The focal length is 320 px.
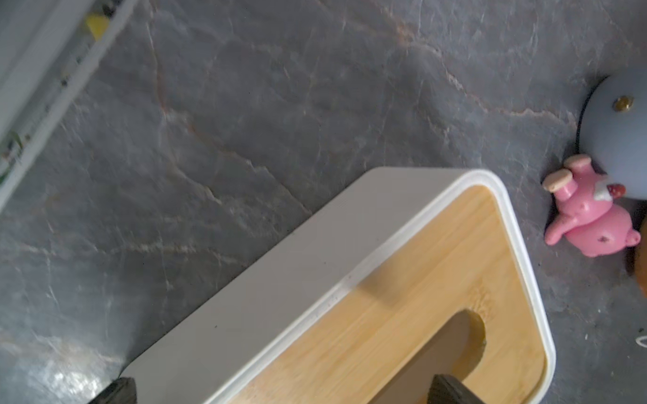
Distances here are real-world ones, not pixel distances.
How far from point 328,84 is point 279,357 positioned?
118mm

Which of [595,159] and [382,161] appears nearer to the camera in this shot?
[382,161]

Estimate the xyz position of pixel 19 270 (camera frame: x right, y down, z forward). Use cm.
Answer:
(-11.6, 2.4, 10.6)

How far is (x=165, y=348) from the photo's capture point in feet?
0.40

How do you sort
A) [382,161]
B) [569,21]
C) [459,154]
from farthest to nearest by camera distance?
1. [569,21]
2. [459,154]
3. [382,161]

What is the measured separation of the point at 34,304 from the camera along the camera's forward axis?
0.11 m

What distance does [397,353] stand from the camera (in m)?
0.11

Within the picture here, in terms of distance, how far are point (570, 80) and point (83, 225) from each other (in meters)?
0.30

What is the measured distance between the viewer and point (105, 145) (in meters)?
0.12

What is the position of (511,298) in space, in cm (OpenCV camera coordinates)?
(7.5, 3.7, 13.6)

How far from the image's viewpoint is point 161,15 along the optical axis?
0.398 ft

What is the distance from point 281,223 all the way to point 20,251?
10.5cm

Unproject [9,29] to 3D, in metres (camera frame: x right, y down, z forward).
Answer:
(-0.111, -0.057, 0.102)

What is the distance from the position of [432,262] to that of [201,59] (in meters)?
0.12

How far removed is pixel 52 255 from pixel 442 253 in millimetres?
146

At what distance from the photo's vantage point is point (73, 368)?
116 millimetres

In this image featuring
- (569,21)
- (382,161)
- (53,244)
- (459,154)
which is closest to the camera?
(53,244)

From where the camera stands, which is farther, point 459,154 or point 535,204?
point 535,204

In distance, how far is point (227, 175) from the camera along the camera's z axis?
139 mm

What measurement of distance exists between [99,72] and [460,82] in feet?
0.60

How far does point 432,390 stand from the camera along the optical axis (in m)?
0.10

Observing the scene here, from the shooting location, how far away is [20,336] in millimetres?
107

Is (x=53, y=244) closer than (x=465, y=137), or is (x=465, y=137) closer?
(x=53, y=244)
